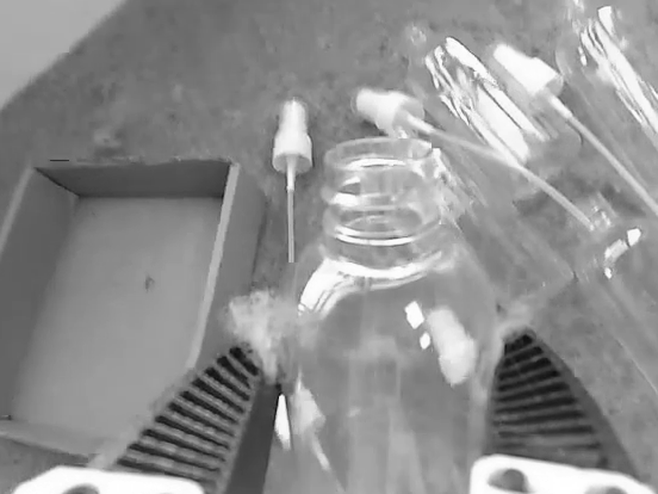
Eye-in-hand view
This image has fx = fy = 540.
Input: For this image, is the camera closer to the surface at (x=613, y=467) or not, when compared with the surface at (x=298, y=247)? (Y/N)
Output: Y
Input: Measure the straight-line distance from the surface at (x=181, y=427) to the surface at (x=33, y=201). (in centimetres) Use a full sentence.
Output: The Euclidean distance from the surface at (x=181, y=427) to the surface at (x=33, y=201) measures 29.0 cm.
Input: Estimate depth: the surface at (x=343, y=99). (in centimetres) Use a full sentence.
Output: The surface at (x=343, y=99) appears at a camera distance of 32.6 cm.
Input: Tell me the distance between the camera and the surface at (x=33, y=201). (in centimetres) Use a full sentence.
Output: Measured from the camera, the surface at (x=33, y=201) is 33.0 cm away.
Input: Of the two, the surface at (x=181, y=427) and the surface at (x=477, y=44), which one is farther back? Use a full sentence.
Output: Ranking the surface at (x=181, y=427) and the surface at (x=477, y=44) by depth, the farther comes out as the surface at (x=477, y=44).
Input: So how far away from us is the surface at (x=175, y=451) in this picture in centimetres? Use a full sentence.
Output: The distance between the lens and the surface at (x=175, y=451) is 8.9 cm.
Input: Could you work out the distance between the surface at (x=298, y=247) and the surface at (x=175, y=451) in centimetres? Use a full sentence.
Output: The vector from the surface at (x=298, y=247) to the surface at (x=175, y=451) has a length of 21.7 cm.
